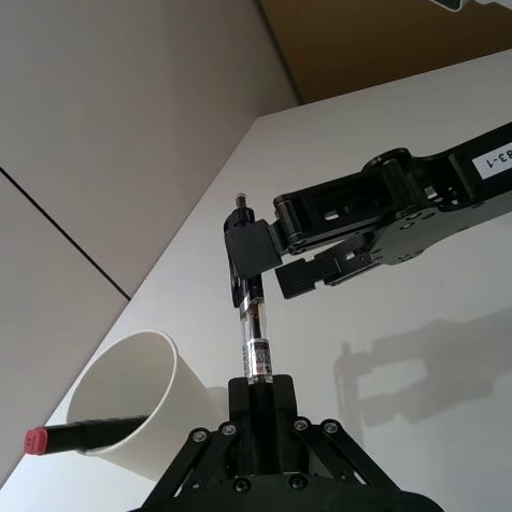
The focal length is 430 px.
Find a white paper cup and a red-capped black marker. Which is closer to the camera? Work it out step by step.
White paper cup: pixel (141, 377), depth ≈ 32.0 cm
Red-capped black marker: pixel (84, 436), depth ≈ 24.8 cm
Depths: 24.8 < 32.0
Answer: red-capped black marker
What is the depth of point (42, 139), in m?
0.47
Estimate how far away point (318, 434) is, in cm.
14.6
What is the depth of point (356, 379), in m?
0.33
